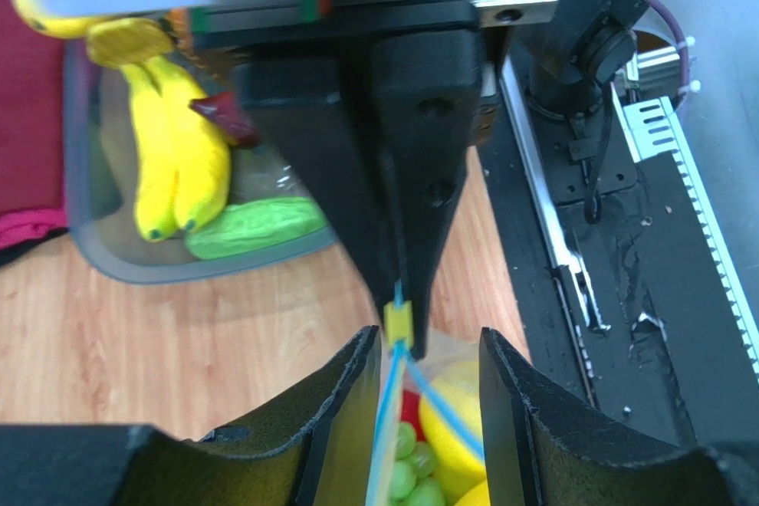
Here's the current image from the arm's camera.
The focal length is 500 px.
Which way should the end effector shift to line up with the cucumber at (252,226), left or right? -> Looks like left.
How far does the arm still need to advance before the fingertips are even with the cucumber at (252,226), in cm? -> It's 19.9cm.
